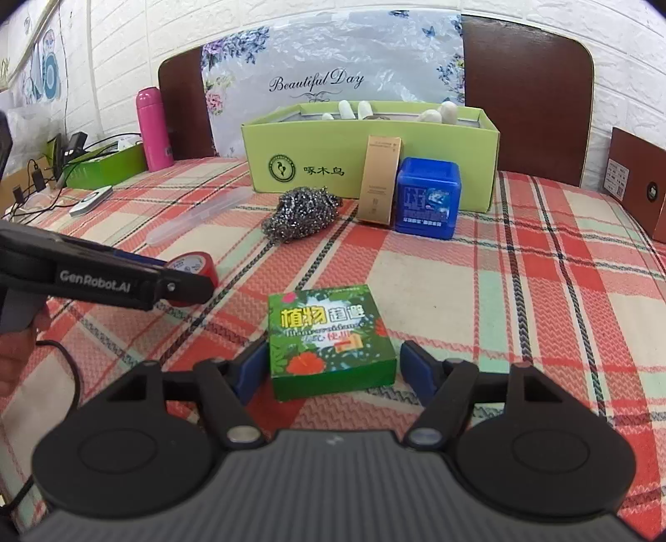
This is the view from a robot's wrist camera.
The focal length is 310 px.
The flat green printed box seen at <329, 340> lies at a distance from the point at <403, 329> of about 6.2 cm.
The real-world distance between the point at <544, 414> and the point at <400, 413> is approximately 8.9 cm.
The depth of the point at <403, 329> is 18.0 cm.
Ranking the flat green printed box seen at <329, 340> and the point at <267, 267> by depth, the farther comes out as the point at <267, 267>.
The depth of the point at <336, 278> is 22.4 cm.
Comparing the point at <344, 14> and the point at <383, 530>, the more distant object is the point at <344, 14>.
